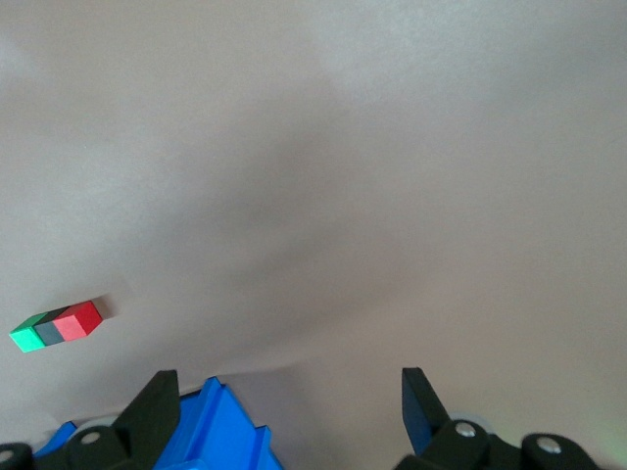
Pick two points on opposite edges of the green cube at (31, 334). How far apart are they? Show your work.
Real span ≈ 4.2 cm
Edge pixels: (26, 320), (36, 349)
Span in pixels = √((36 − 26)² + (349 − 320)²) = 31 px
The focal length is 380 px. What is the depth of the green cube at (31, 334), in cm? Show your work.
Depth = focal length × real span ÷ span in pixels = 380 × 4.2 ÷ 31 = 51.5 cm
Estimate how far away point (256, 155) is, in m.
0.43
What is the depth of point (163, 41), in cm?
38.6
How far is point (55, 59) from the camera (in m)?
0.40
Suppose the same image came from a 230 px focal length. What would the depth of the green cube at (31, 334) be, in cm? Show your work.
Depth = focal length × real span ÷ span in pixels = 230 × 4.2 ÷ 31 = 31.2 cm
